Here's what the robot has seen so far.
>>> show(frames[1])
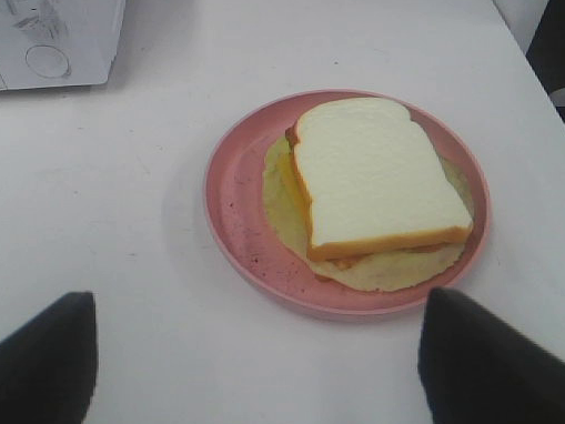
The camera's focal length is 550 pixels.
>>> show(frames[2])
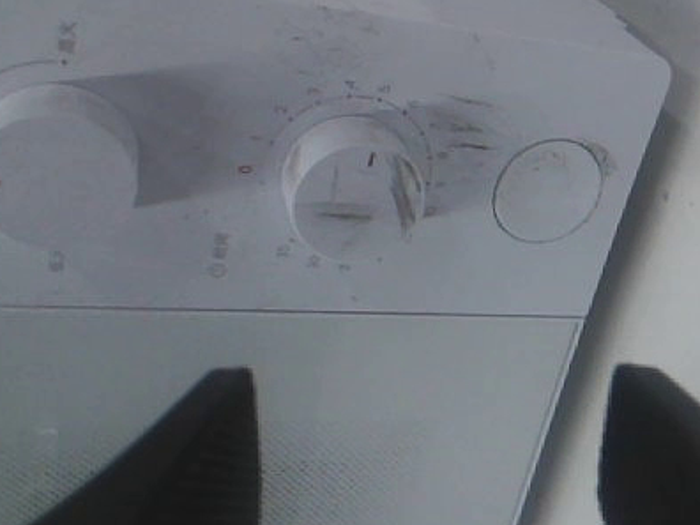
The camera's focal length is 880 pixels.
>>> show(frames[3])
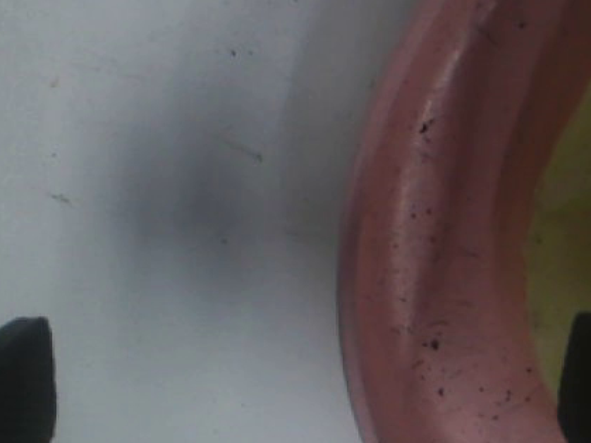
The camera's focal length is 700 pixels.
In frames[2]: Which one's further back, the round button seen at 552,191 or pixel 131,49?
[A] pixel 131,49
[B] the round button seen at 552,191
B
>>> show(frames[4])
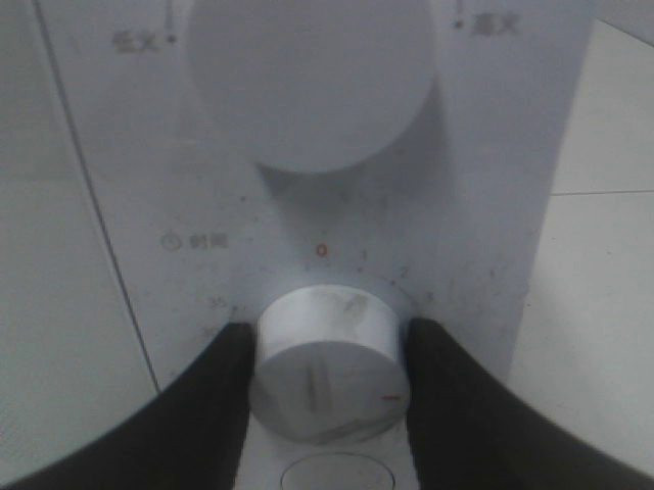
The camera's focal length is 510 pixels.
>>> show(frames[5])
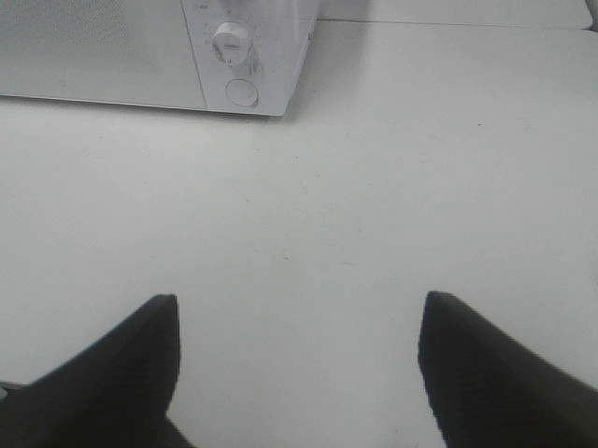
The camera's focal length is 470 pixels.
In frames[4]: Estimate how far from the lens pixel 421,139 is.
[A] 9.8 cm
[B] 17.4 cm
A
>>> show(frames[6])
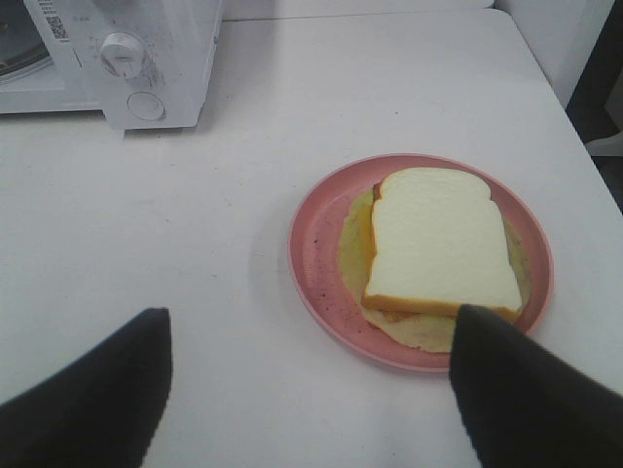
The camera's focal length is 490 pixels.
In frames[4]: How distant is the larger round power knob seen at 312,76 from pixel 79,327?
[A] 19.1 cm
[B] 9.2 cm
B
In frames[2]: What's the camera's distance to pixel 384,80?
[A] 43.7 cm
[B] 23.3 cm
B
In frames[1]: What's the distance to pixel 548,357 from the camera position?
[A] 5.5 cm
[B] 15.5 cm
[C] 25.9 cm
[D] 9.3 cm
D
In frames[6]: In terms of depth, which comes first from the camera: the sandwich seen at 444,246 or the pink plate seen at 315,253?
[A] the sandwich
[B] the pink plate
A
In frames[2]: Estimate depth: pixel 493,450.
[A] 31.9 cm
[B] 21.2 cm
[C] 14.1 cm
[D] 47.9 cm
A
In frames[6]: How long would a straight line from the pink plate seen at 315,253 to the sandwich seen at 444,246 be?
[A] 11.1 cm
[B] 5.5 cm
A
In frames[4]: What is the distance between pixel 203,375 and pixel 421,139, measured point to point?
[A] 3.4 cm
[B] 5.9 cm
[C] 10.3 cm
B
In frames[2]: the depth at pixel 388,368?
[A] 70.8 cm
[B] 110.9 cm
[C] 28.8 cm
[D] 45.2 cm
C
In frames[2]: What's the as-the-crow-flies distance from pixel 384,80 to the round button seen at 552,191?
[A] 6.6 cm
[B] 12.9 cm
A
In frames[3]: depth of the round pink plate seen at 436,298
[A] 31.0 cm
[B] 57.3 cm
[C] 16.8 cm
C
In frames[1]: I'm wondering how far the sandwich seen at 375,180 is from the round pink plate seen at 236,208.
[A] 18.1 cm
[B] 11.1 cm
B
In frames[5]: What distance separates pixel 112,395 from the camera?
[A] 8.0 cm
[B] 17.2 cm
A
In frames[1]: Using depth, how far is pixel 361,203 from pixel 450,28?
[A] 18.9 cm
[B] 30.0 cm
B
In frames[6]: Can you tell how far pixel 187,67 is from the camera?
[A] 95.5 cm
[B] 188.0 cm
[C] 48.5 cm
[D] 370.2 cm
C
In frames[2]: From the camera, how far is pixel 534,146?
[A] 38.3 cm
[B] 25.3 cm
B
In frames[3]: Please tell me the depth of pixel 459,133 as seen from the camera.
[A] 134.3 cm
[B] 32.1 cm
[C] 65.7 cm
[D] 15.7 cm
D
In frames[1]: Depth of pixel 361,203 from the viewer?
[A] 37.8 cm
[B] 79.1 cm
A
